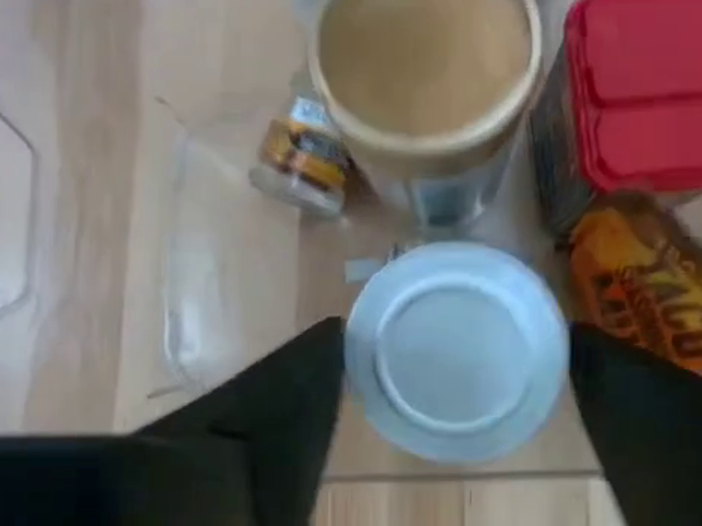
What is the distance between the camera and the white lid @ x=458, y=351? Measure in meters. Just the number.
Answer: 0.098
